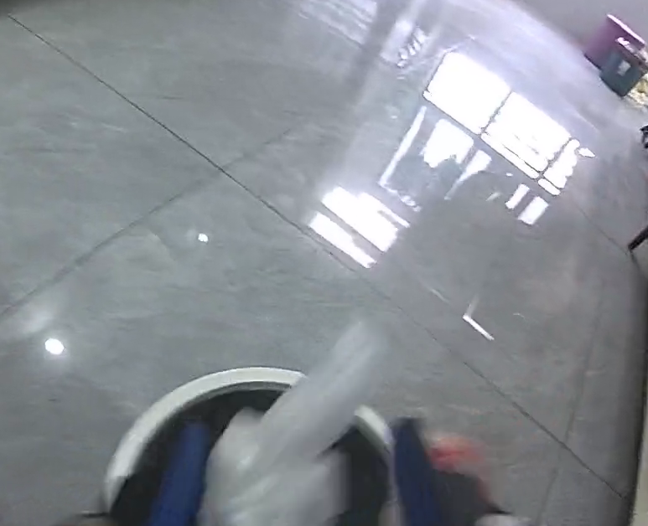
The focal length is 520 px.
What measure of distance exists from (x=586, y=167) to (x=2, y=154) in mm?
1790

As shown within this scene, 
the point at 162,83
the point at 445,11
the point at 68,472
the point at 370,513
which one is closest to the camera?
the point at 370,513

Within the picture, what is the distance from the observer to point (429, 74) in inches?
63.29

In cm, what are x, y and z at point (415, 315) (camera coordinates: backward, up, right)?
(-89.4, -9.1, 16.1)

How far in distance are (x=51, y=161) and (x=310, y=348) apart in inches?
21.86

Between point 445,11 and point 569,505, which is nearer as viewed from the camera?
point 569,505

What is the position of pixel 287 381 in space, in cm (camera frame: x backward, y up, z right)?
(-41.5, -9.7, -2.9)

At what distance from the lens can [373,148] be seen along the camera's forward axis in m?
1.174

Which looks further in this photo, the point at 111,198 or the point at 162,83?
the point at 162,83

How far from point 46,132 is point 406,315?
0.742 m

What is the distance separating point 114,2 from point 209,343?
109.3 centimetres

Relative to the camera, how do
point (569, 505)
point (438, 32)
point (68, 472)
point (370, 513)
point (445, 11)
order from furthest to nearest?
point (445, 11) > point (438, 32) > point (569, 505) > point (68, 472) > point (370, 513)

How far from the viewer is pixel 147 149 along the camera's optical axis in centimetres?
90.7

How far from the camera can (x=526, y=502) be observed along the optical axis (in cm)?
73.0

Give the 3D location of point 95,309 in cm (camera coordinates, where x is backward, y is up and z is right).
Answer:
(-67.1, -6.2, -31.9)

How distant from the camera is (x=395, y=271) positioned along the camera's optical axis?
94.2 cm

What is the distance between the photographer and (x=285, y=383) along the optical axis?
414 millimetres

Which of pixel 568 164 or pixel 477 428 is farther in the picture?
pixel 568 164

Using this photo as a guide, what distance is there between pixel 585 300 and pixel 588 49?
268.9cm

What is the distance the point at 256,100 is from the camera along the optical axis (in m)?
1.132

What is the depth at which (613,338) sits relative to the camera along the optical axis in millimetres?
1100

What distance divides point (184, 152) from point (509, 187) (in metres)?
0.854

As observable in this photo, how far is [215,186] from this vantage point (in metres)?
0.910
